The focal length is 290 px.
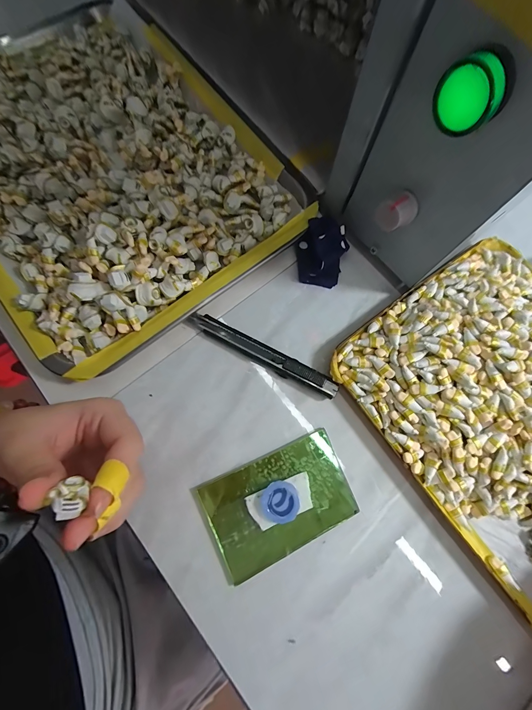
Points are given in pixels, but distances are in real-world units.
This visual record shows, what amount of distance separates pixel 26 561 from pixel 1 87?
0.466 meters

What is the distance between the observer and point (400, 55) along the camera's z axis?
0.486ft

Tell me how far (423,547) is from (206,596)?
6.17 inches

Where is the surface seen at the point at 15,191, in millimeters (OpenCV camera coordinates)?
(-205, -134, 238)

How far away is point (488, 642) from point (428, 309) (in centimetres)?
23.3

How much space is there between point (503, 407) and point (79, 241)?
35.8 centimetres

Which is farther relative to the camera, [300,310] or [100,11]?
[100,11]

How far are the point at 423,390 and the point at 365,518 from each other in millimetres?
103

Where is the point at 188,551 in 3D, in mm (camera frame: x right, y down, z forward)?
(-55, 140, 207)

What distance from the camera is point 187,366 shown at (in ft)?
0.783

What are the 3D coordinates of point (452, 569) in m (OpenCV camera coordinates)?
(0.132, 0.152, 0.206)

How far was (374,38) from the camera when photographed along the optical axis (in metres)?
0.150

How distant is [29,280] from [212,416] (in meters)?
0.186

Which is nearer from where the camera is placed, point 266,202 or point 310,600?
point 310,600

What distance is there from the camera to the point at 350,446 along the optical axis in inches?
8.95

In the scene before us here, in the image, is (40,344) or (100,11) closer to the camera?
(40,344)

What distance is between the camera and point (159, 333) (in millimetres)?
225

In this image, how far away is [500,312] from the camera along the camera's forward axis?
0.736 ft

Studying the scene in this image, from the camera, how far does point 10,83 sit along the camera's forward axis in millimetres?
284

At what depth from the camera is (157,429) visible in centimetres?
22.7

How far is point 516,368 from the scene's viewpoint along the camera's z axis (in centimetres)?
20.3
